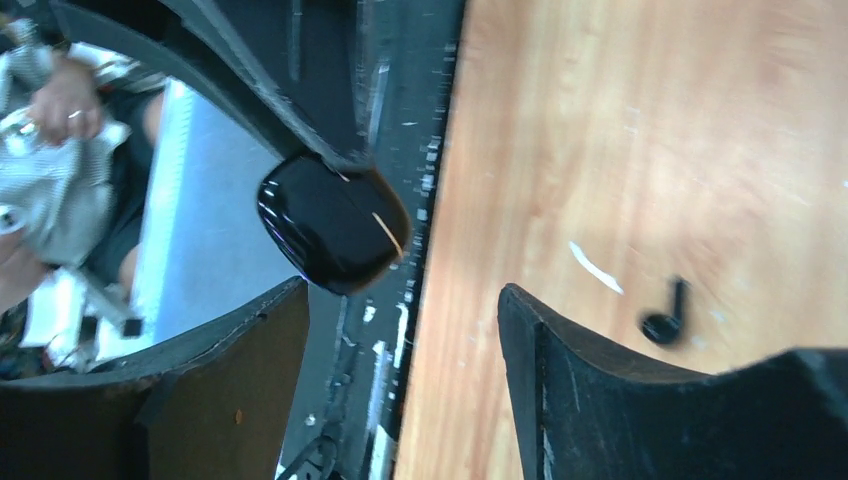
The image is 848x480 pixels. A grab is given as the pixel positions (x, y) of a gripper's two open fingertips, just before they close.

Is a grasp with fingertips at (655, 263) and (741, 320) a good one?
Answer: No

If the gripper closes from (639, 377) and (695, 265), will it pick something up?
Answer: No

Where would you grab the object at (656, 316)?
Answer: [[610, 288], [734, 364]]

